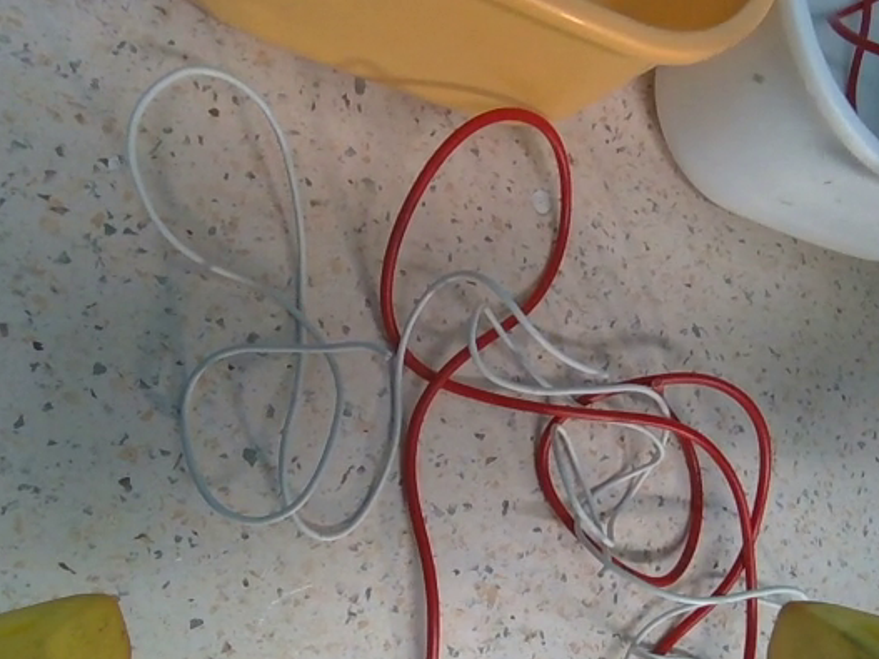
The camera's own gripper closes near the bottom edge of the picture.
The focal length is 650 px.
- How far in front of the tool tip does the white bin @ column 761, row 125 sit along the approach axis, ignoring sideways offset? A rough figure will do. Tell me briefly.
- That'd be 13 cm.
- what sideways move puts the gripper in line with the white bin? A rough figure will do. Tell me briefly.
- 9 cm to the right, roughly.
- Up or down relative to the camera picture to get the arm pointing at the white bin? Tell me briefly.
- Head up to aim at the white bin.
